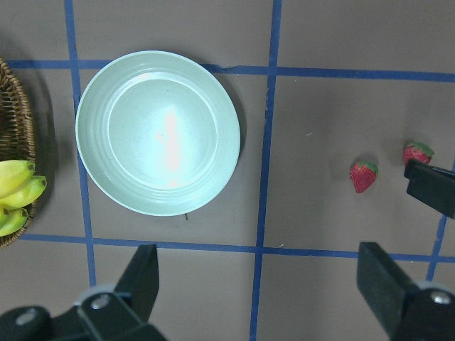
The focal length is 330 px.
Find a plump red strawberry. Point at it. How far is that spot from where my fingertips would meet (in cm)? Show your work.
Where the fingertips would meet: pixel (257, 250), depth ≈ 15.9 cm
Plump red strawberry: pixel (364, 172), depth ≈ 39.6 cm
Forward = object depth - fingertip depth = 39.6 - 15.9 = 23.7 cm
Right of the fingertips ≈ 14.5 cm
Down from the fingertips ≈ -3.5 cm
Total distance = √(forward² + right² + down²) = √(23.7² + 14.5² + (-3.5)²) = 28.0 cm
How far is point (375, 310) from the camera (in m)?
0.13
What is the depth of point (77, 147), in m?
0.40
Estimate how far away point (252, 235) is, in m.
0.46
